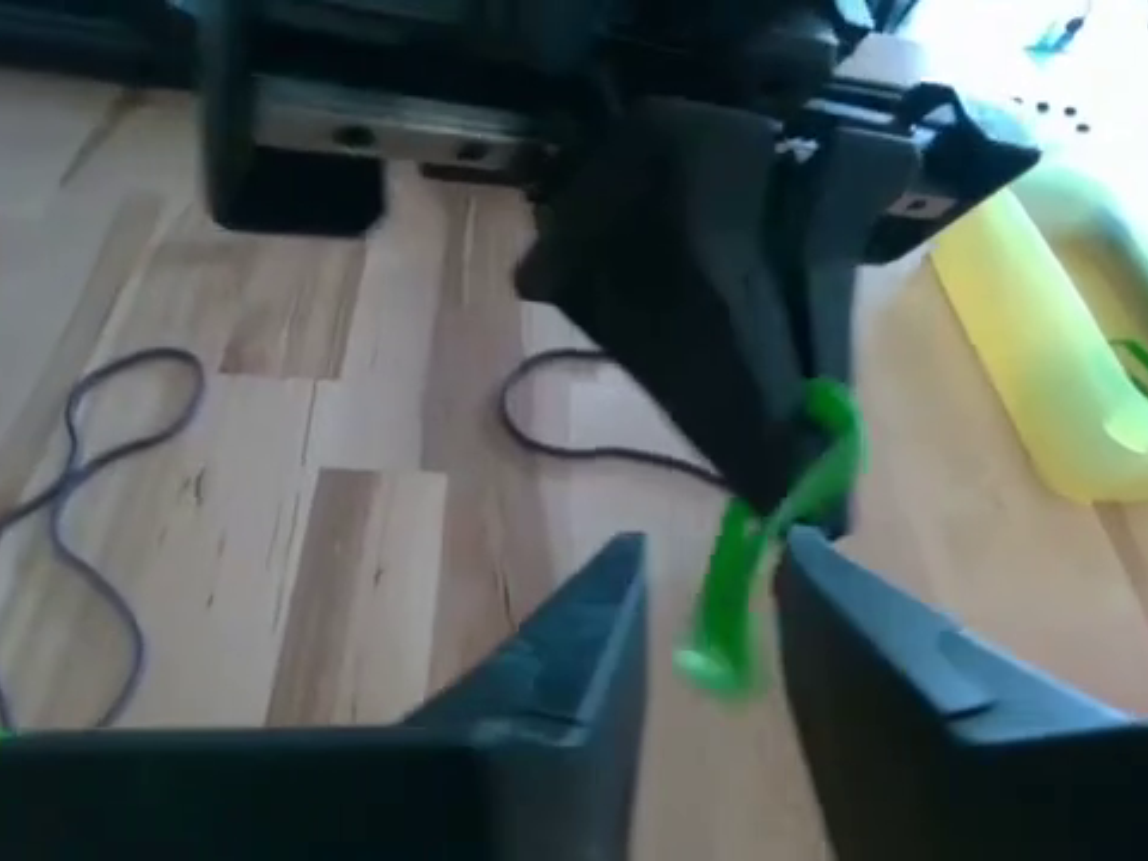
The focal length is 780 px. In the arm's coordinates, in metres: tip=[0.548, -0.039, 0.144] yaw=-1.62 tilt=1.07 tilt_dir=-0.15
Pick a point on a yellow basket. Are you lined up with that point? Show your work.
Yellow basket: pixel (1060, 285)
Spot straight below the gripper: (595, 820)
Offset right in the picture: about 0.173 m
Offset up in the picture: about 0.192 m
Picture right, in the arm's axes = (cos(yaw), sin(yaw)) = (cos(-1.62), sin(-1.62)) = (-0.049, -0.999)
Picture up, in the arm's axes = (-sin(yaw), cos(yaw)) = (0.999, -0.049)
Move = offset right * picture right + offset up * picture up = 0.173 * (-0.049, -0.999) + 0.192 * (0.999, -0.049) = (0.183, -0.182) m
Target = tip + move = (0.548, -0.039) + (0.183, -0.182) = (0.731, -0.221) m
Distance to move = sqrt(0.183^2 + (-0.182)^2) = 0.258 m
Lined up (within 0.02 m)? 0.258 >= 0.02, so no
